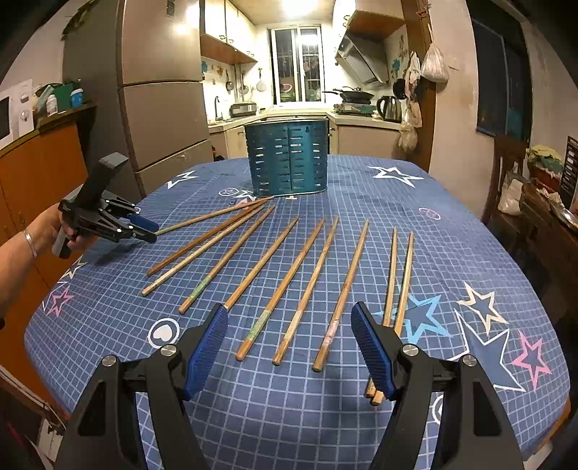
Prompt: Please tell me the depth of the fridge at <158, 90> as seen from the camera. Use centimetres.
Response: approx. 62.9 centimeters

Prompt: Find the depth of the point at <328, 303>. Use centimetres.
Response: approx. 20.2 centimeters

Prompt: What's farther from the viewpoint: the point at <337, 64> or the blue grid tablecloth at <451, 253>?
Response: the point at <337, 64>

